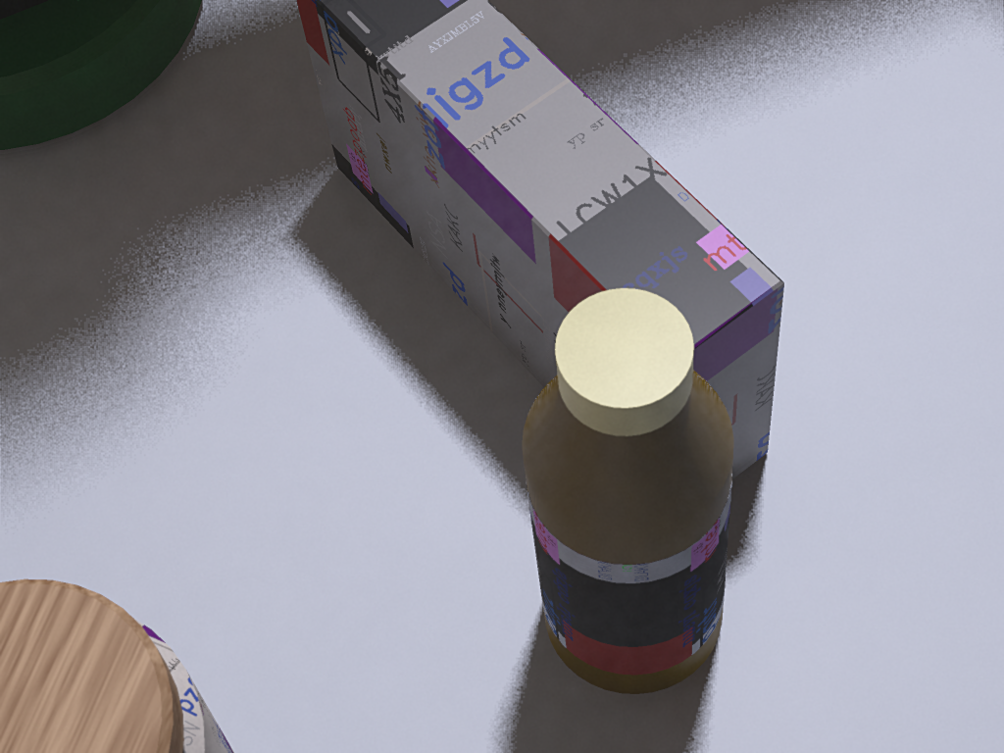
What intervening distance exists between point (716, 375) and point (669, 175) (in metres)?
0.053

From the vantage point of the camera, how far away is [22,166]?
649 mm

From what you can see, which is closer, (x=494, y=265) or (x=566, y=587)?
(x=566, y=587)

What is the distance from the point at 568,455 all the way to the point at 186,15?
11.03 inches

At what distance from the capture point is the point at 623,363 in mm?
428

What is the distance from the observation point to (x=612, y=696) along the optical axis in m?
0.545

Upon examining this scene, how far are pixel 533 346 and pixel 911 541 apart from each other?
0.398ft

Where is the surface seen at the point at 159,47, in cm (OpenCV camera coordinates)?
(-11.3, -10.8, 65.1)

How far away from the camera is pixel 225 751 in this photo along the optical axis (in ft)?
1.512

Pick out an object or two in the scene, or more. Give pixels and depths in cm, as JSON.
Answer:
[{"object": "bottle", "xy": [629, 495], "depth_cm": 44.8}]

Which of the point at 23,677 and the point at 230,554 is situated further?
the point at 230,554

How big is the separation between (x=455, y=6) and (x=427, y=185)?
53mm

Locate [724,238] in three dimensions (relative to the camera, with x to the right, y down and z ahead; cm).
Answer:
(5.6, -3.5, 50.3)

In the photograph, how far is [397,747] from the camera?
21.36 inches

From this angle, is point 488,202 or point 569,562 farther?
point 488,202

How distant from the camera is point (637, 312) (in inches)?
17.07

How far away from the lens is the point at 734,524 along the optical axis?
56.8 cm

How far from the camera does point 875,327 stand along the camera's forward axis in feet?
1.957
